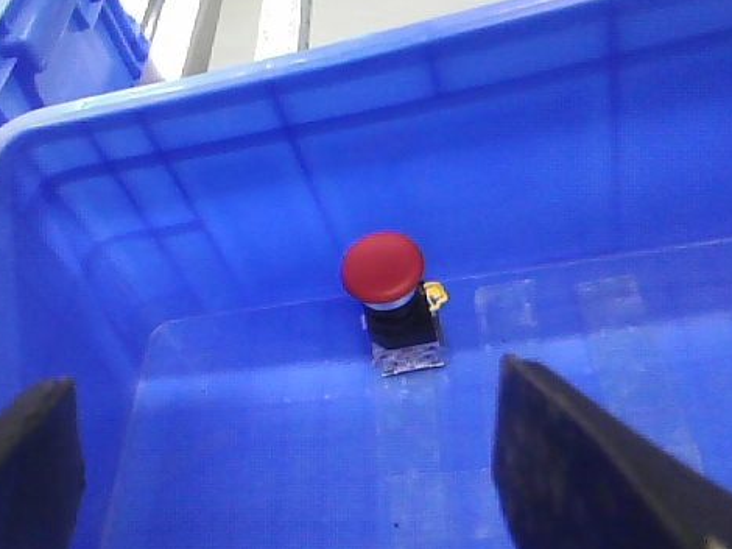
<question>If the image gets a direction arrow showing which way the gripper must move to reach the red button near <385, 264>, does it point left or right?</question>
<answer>Right</answer>
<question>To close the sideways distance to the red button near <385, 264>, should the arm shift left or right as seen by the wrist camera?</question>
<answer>Right</answer>
